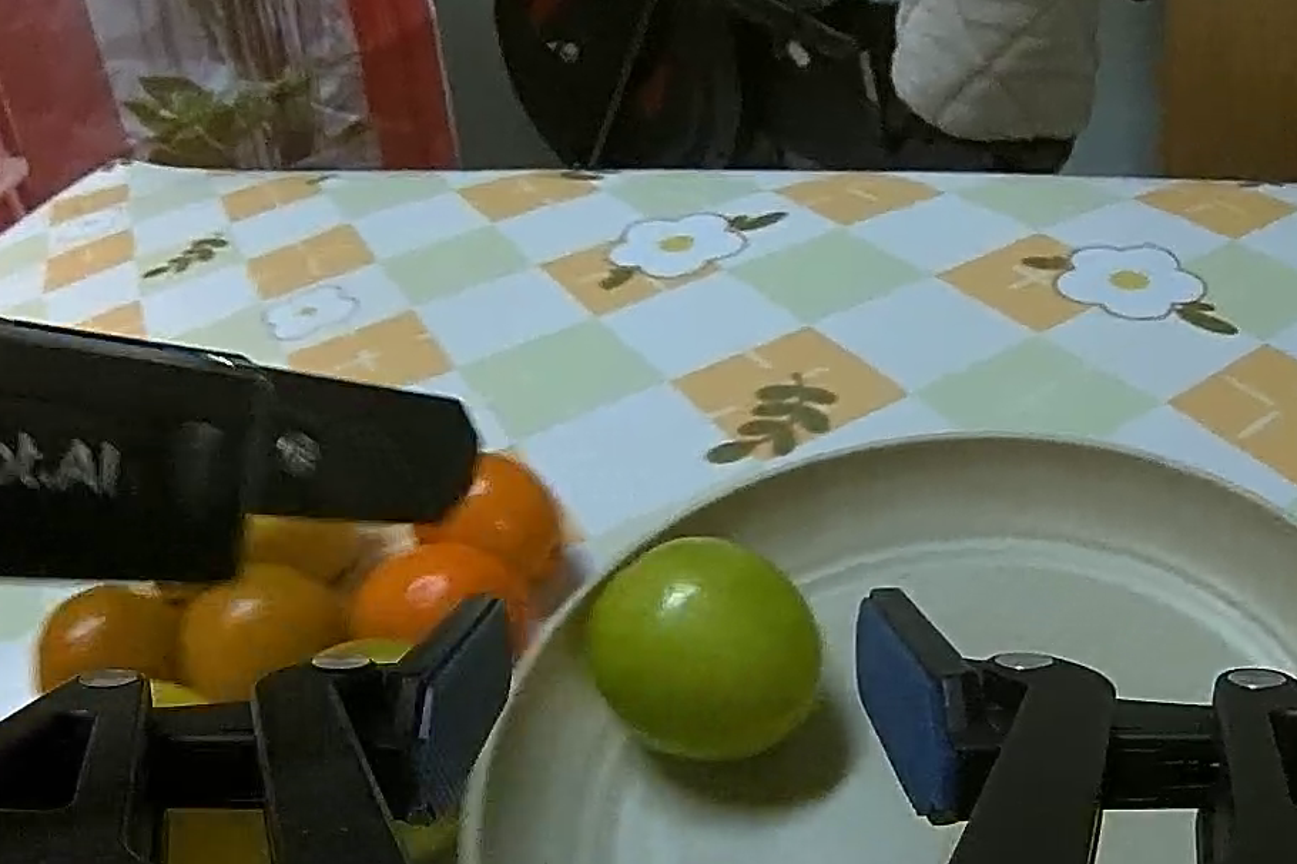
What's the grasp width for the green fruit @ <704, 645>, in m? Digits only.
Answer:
0.043
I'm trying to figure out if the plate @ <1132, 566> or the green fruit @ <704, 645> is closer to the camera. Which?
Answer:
green fruit
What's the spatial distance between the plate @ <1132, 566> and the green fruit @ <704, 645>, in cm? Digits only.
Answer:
11.1
